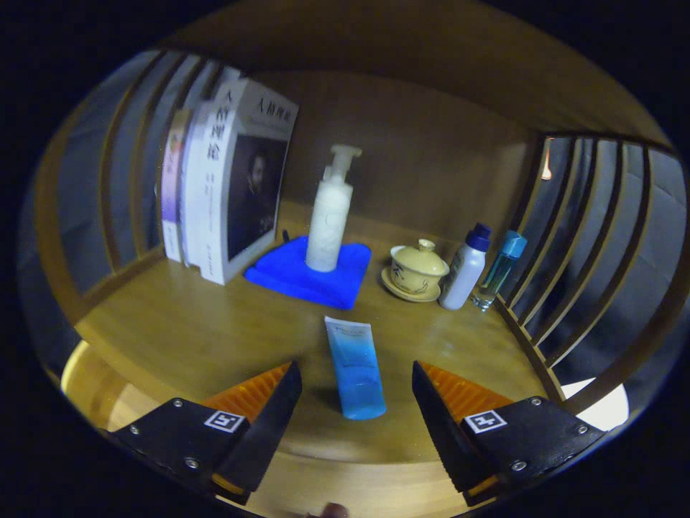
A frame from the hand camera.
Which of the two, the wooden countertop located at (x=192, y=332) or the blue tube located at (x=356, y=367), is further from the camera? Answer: wooden countertop
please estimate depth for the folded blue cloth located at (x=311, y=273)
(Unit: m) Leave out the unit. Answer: 0.270
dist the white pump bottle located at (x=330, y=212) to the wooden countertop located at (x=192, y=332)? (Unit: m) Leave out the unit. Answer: 0.202
